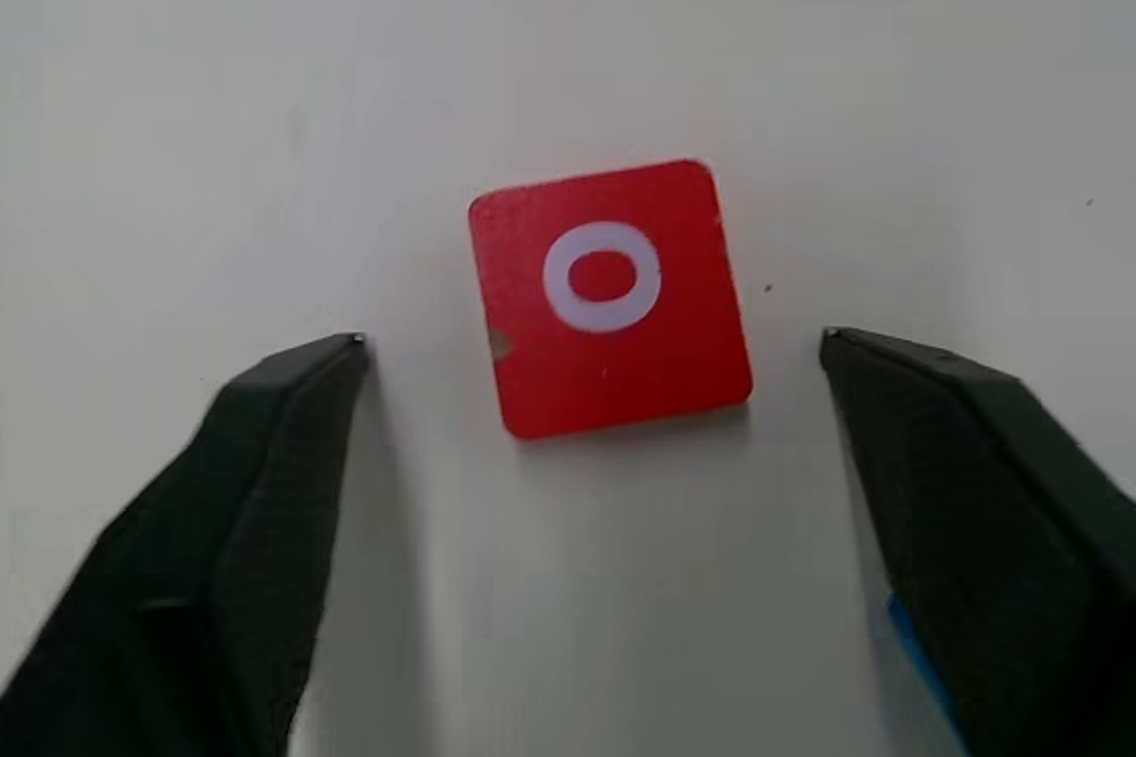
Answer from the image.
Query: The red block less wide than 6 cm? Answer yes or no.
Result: yes
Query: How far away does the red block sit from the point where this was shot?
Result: The depth is 9.6 cm.
